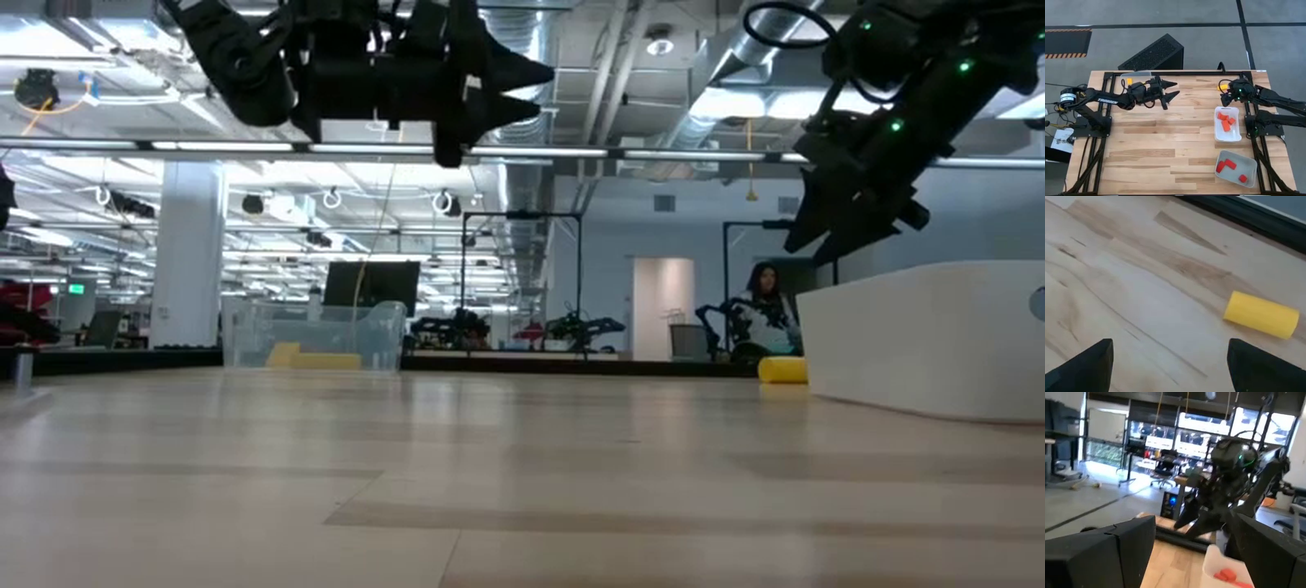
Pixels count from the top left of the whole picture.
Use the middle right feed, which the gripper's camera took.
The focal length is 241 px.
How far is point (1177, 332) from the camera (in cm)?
24.9
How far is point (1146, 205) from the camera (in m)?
0.327
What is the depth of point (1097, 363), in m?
0.080
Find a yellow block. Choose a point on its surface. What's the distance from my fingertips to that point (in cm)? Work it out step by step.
Where the fingertips would meet: at (1172, 349), depth ≈ 10.9 cm
Yellow block: at (1261, 314), depth ≈ 22.5 cm
Ahead = object depth − fingertip depth = 22.5 − 10.9 = 11.6 cm
Right of the fingertips ≈ 9.5 cm
Down from the fingertips ≈ -1.3 cm
Distance = √(ahead² + right² + down²) = √(11.6² + 9.5² + (-1.3)²) = 15.0 cm
